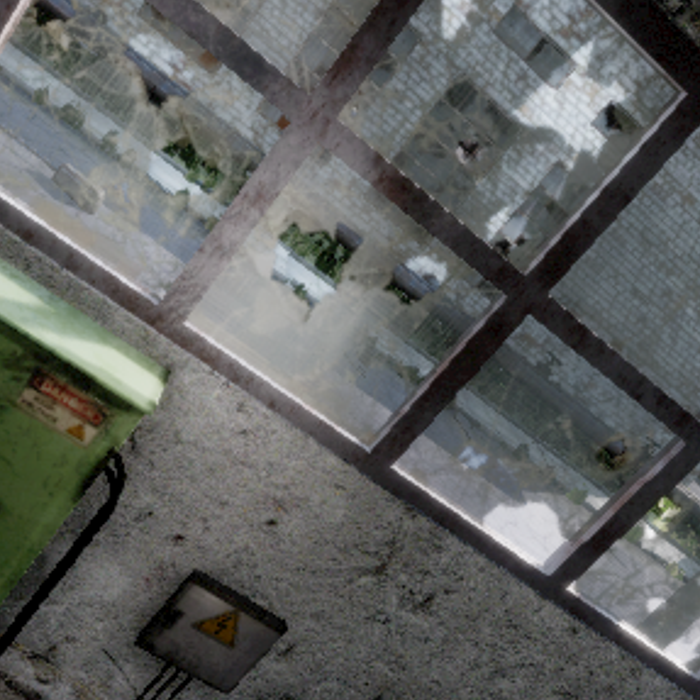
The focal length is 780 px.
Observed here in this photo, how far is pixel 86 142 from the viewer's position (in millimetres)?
16418

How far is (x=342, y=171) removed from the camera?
2678 cm

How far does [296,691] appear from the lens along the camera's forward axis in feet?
14.9

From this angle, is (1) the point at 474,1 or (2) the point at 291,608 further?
(1) the point at 474,1

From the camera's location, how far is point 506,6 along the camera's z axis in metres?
25.3

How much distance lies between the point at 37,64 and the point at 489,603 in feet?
61.5

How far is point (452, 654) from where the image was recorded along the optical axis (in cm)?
449

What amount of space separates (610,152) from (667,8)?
83.2ft

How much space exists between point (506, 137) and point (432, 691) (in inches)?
1660

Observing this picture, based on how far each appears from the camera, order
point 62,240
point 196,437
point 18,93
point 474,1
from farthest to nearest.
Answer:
point 474,1 > point 18,93 > point 196,437 > point 62,240

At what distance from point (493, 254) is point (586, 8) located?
82.0ft

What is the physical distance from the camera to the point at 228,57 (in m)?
3.39

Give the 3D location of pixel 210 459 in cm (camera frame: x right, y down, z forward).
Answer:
(-71, 57, 398)

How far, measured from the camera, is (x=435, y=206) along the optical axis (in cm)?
364

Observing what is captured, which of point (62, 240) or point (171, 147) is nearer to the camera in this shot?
point (62, 240)

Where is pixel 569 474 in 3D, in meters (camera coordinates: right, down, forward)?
(6.41, 3.70, 22.63)

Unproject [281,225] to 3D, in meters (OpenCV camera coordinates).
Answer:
(-1.84, -3.28, 21.24)

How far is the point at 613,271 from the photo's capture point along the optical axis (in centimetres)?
2844

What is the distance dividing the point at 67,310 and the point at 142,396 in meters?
0.57

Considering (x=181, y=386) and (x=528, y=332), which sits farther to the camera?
(x=528, y=332)

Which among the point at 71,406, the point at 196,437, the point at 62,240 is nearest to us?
the point at 71,406

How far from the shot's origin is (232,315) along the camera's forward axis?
1376 centimetres

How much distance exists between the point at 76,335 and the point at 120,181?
13.2m
